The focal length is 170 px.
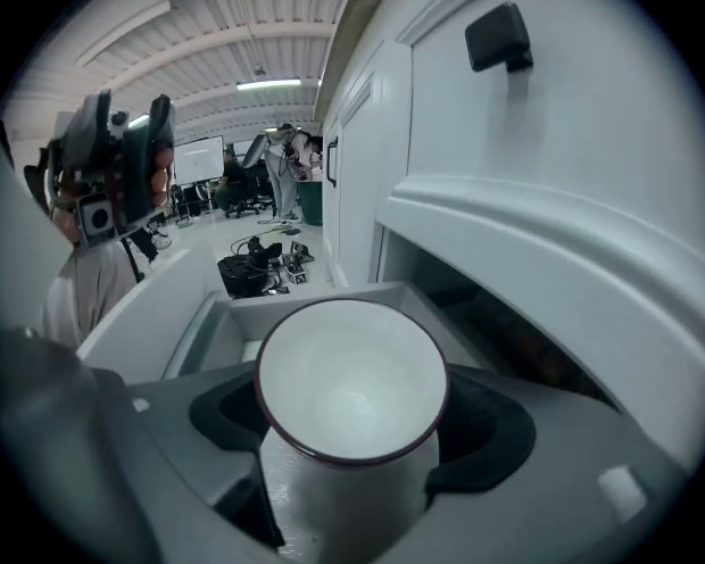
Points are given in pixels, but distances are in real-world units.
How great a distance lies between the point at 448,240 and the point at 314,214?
196.8cm

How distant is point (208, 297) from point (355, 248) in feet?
0.74

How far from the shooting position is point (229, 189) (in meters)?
2.23

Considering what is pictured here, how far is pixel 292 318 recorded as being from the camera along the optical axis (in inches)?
3.33

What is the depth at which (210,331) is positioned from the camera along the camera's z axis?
12.7cm

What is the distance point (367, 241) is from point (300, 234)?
1.50 metres

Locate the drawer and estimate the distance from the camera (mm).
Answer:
[220,325], 142 mm

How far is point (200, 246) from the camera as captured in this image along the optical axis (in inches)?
5.37

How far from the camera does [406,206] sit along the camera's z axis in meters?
0.12

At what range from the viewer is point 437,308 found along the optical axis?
17.3 cm

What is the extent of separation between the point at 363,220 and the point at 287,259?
0.73 m

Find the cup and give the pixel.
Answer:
(353,375)

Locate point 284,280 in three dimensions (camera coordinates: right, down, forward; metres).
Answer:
(-0.343, -0.008, 0.836)

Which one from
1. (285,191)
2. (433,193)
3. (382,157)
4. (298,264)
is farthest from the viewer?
(285,191)

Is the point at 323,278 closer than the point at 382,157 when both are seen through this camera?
No

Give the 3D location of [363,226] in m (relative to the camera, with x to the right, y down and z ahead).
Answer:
(0.016, -0.081, 0.244)

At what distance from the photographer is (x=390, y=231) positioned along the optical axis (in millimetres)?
192

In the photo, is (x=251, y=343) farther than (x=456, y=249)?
Yes

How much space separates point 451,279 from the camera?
256 mm
